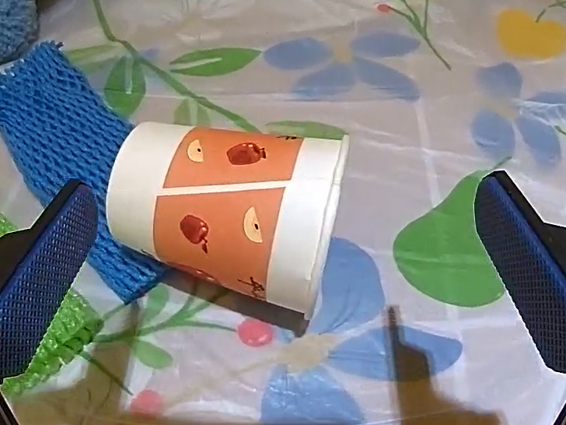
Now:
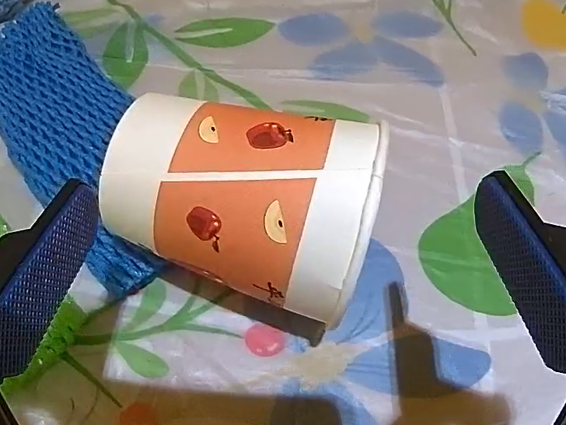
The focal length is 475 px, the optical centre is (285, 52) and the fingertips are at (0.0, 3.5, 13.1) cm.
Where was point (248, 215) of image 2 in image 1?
[230, 221]
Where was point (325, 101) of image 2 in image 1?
[306, 120]
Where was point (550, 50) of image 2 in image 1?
[524, 59]
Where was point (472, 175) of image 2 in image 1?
[444, 181]
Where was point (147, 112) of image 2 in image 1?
[144, 138]
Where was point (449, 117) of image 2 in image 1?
[423, 129]
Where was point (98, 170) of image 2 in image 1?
[104, 190]
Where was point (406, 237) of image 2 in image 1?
[381, 238]
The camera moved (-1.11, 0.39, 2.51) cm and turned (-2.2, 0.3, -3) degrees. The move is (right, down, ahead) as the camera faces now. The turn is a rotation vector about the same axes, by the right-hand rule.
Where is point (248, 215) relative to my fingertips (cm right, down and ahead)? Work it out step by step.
In image 1: (230, 221)
Lens distortion: small
With the camera's turn undone = (230, 221) rotated by (2.2, -0.3, 3) degrees = (220, 198)
Shift in x = 220 - 248 = -28 px
Pixels from centre = 220 - 285 = -65 px
Depth = (focal length · move right - pixels from centre · move ahead) / shift = (475 · (-1.11) - (-65) · 2.51) / (-28) = (-527.25 - (-163.15)) / (-28) = -364.1 / (-28) = 13.0 cm
Right of the camera ≈ -1.1 cm
Down from the camera ≈ 4.7 cm
From the fingertips = (right, down, depth) - fingertips = (-1.1, 4.7, 13.0) - (0.0, 3.5, 13.1) = (-1.1, 1.2, -0.1) cm
Would closing now pinch that exact spot? maybe
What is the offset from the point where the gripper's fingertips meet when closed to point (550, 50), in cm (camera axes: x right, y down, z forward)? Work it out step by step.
In image 1: (524, 59)
Lens distortion: too large to triangulate
Estimated depth ≈ 30.2 cm
Right of the camera ≈ 19.0 cm
Down from the camera ≈ -0.1 cm
From the fingertips = (right, down, depth) - fingertips = (19.0, -0.1, 30.2) - (0.0, 3.5, 13.1) = (19.0, -3.6, 17.1) cm
Would closing now pinch that exact spot? no
